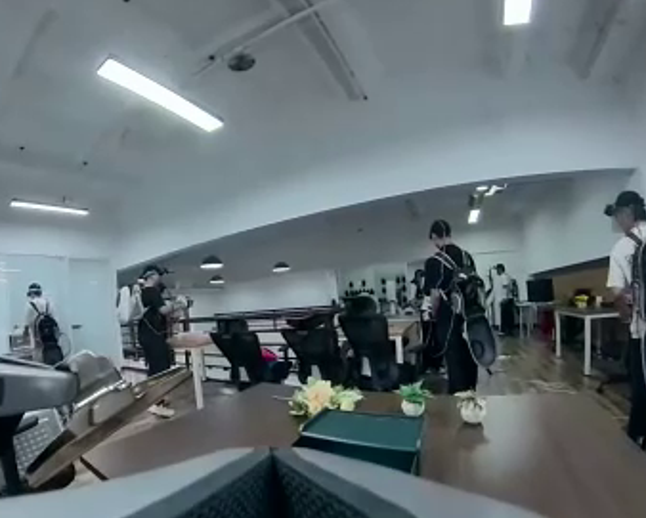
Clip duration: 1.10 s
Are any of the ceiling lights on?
Yes, the ceiling lights are on.

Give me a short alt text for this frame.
Several people wearing backpacks stand around an open office, seen from across a brown table.

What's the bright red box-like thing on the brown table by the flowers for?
It's dark green, not red; can't tell its use.

Between the spot at x=266, y=161 and the container near x=364, y=434, what's the distance? Give it in centimeters.
366 centimeters.

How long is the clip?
1.10 s

How far away from the viewer does the container near x=364, y=434 sit? Give it in centimeters.
50 centimeters.

